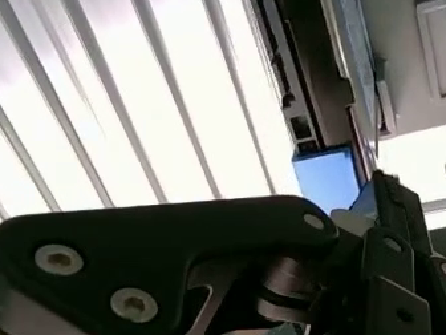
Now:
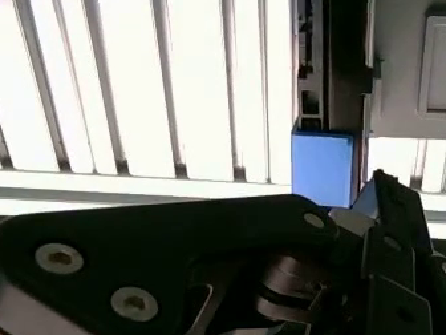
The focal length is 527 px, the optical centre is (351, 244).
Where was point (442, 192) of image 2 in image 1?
out of view
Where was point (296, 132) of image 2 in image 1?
[296, 158]
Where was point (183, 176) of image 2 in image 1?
hidden
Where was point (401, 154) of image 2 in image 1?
[429, 146]
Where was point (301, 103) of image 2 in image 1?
[293, 129]
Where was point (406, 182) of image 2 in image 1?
[442, 171]
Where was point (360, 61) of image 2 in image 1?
[337, 76]
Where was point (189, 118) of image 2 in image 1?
[221, 166]
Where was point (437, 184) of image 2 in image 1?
out of view
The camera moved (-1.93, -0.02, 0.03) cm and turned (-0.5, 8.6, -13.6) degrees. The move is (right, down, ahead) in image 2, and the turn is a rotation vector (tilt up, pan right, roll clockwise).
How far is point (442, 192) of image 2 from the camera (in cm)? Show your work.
In image 1: out of view, so can't triangulate
Depth ≈ 35.9 cm
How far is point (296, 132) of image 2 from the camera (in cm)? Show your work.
In image 1: (296, 158)
Lens distortion: small
Without the rotation = (296, 158) rotated by (0.5, -8.6, 13.6) degrees = (238, 131)
Shift in x = 238 - 296 = -58 px
Pixels from centre = 238 - 351 = -113 px
Depth = (focal length * move right - pixels from centre * move ahead) / shift = (527 * (-1.93) - (-113) * 0.03) / (-58) = (-1017.11 - (-3.39)) / (-58) = -1013.72 / (-58) = 17.5 cm
